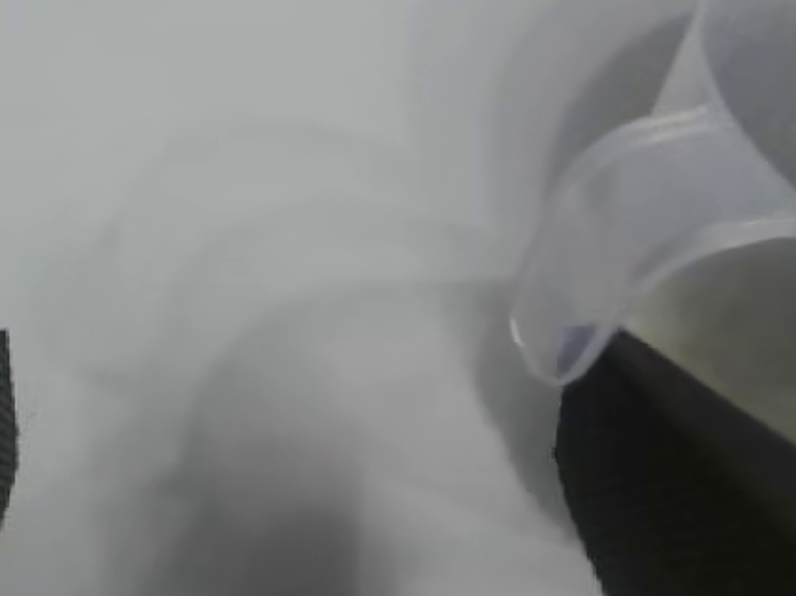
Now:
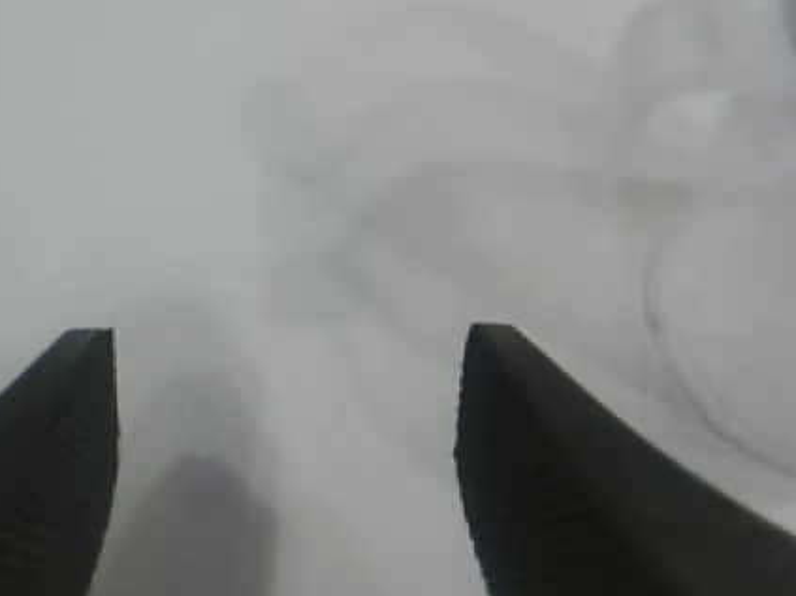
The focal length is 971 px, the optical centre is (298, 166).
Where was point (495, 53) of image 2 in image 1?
[249, 405]
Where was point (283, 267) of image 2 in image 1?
out of view
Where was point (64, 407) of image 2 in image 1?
on the gripper
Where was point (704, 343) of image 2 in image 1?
out of view
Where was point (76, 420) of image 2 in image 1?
on the gripper
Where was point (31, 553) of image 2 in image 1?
on the gripper
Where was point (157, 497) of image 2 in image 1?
out of view
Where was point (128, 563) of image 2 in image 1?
out of view
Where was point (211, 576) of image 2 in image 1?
out of view
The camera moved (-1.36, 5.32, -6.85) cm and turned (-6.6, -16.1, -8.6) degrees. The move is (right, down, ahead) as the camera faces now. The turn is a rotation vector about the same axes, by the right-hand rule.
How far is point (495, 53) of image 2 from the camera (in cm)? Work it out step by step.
In image 1: (249, 405)
Lens distortion: small
Corrected for the turn = (249, 405) rotated by (6.6, 16.1, 8.6) degrees = (496, 303)
Disparity in y = 303 - 53 = 250 px
Pixels from centre = 303 - 166 = 137 px
Depth = (focal length · move down - pixels from centre · move ahead) / disparity = (971 · 5.32 - 137 · (-6.85)) / 250 = (5165.72 - (-938.45)) / 250 = 6104.17 / 250 = 24.4 cm
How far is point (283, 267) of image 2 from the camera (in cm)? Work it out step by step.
In image 1: out of view, so can't triangulate
Depth ≈ 21.0 cm
